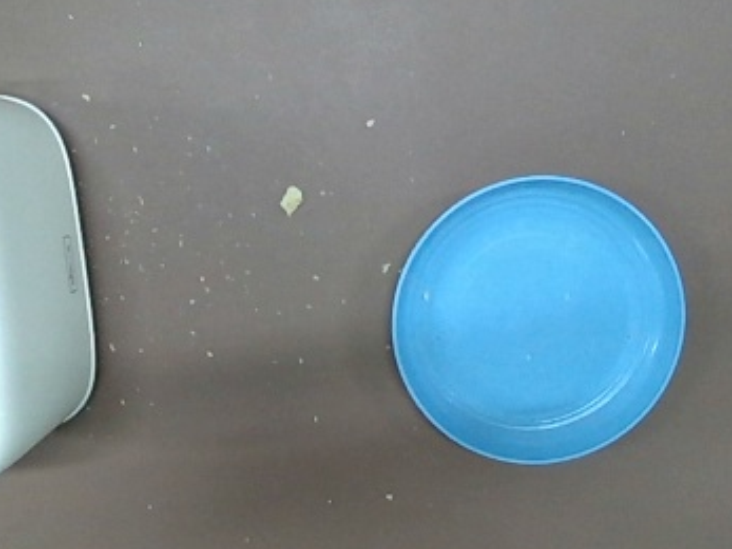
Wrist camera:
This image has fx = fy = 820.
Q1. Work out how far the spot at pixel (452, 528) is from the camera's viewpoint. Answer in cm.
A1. 60.2 centimetres.

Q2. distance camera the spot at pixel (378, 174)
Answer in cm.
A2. 56.6 centimetres.

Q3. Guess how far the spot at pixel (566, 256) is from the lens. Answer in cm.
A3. 57.1 centimetres.

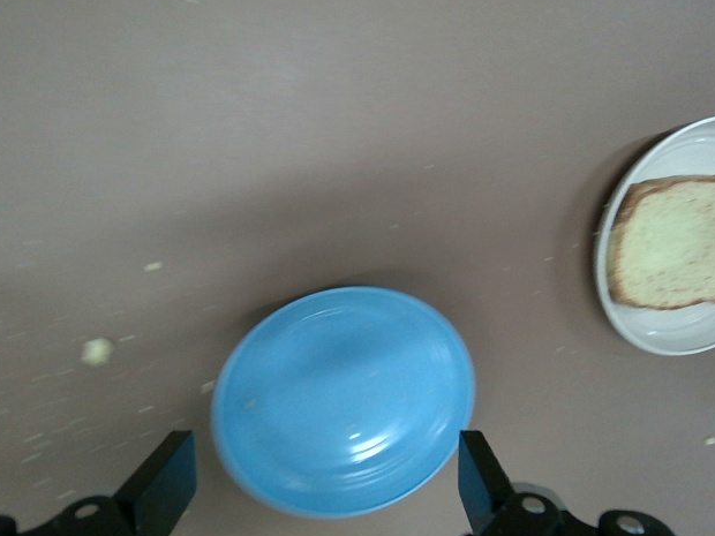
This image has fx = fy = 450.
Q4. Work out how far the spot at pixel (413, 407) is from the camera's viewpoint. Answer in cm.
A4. 37.2 centimetres.

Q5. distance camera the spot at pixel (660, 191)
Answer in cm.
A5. 34.6 centimetres.

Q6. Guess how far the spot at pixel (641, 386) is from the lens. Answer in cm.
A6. 42.2 centimetres.

